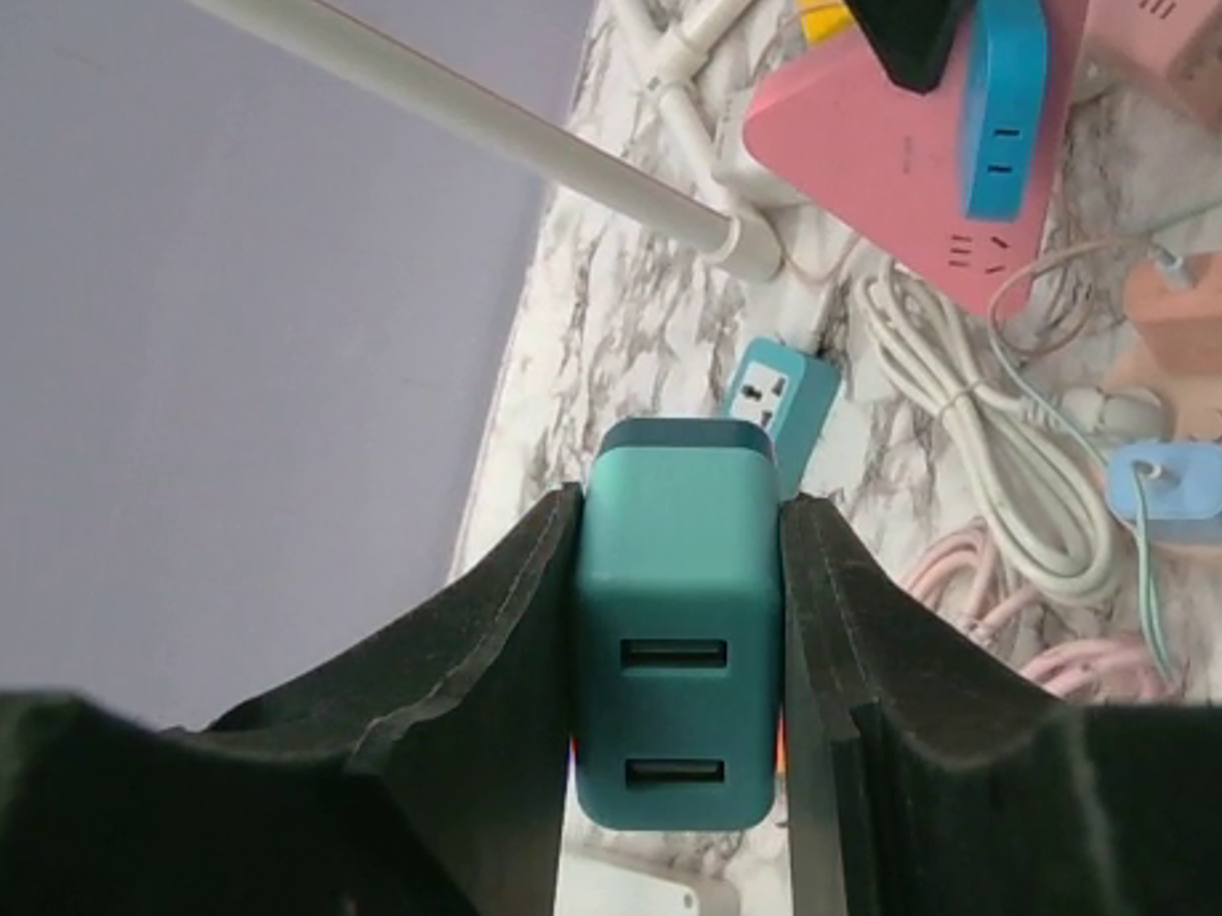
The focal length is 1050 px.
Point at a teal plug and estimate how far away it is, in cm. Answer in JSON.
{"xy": [682, 592], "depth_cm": 12.2}
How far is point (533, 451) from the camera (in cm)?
76.9
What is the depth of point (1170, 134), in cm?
48.0
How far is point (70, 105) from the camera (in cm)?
61.0
